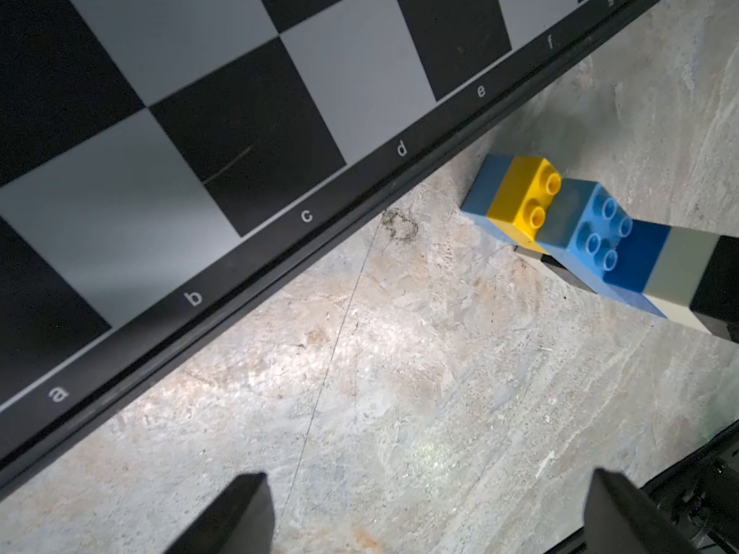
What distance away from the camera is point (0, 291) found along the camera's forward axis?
117 mm

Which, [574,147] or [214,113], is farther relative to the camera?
[574,147]

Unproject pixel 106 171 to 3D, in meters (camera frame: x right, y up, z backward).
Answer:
(-0.065, 0.026, -0.117)

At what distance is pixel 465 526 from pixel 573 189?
21.5cm

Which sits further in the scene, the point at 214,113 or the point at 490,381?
the point at 490,381

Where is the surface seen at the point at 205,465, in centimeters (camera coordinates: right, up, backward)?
(-6.7, -7.3, -19.6)

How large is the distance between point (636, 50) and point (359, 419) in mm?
258

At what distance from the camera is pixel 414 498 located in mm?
256

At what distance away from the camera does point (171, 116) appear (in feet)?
0.391

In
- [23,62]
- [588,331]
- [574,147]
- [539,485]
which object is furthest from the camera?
[539,485]

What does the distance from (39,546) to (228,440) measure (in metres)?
0.067

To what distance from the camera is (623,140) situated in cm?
25.1

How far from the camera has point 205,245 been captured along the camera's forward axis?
132 millimetres

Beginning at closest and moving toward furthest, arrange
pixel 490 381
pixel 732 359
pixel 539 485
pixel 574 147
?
pixel 574 147, pixel 490 381, pixel 539 485, pixel 732 359

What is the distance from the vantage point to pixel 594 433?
0.325 metres

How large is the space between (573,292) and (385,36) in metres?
0.204

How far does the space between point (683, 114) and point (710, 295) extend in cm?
17.3

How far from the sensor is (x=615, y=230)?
0.614 feet

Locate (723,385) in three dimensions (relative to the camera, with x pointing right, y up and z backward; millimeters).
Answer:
(375, -108, -413)

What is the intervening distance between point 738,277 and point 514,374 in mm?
134

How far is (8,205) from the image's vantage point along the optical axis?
112 mm

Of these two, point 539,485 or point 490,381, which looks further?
point 539,485

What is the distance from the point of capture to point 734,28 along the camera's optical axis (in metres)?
0.270
